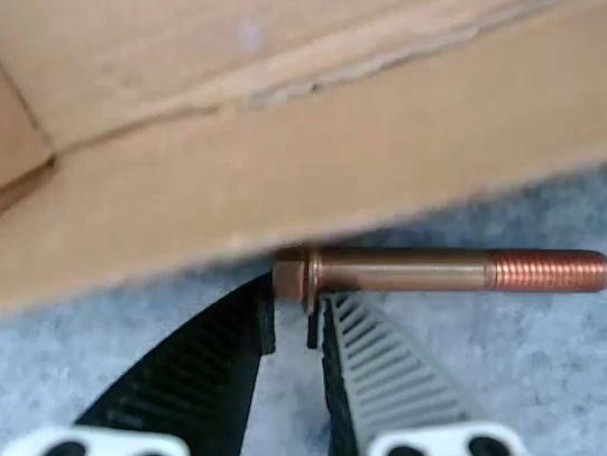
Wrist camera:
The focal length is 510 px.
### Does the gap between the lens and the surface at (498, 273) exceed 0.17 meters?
No.

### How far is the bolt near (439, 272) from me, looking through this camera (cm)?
10.7 centimeters.

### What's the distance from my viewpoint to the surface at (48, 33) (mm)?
93 millimeters.

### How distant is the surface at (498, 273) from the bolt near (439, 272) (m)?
0.012 meters.

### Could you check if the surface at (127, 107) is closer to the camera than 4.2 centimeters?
No.

